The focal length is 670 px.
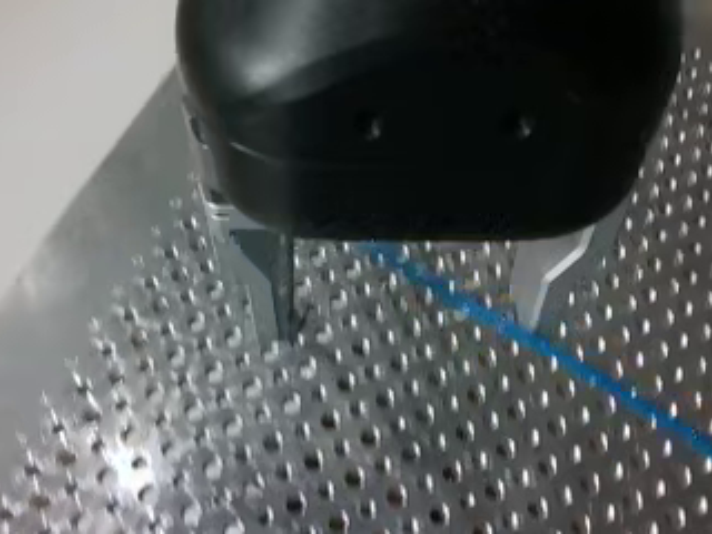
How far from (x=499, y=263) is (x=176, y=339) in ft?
0.564

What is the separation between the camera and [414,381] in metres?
0.326

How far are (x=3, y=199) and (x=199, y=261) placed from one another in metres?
0.115

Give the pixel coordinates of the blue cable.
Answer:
(586, 372)

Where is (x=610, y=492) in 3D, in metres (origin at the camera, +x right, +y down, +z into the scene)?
(0.115, 0.102, 0.306)

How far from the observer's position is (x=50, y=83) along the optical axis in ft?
1.340

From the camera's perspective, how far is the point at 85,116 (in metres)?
0.396

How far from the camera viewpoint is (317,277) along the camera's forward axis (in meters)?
0.350

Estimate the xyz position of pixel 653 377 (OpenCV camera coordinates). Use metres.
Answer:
(0.148, 0.055, 0.338)

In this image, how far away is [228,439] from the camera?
1.000 ft

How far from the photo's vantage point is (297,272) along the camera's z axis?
1.151 ft

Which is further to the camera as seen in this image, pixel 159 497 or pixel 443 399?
pixel 443 399

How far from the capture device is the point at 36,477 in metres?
0.291

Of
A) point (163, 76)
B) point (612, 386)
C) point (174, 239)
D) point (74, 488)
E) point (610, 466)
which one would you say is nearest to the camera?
point (74, 488)

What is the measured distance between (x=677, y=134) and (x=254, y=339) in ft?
0.954

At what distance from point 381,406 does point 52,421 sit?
15.0 cm

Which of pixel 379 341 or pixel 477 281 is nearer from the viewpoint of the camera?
pixel 379 341

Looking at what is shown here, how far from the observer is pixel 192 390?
31.5cm
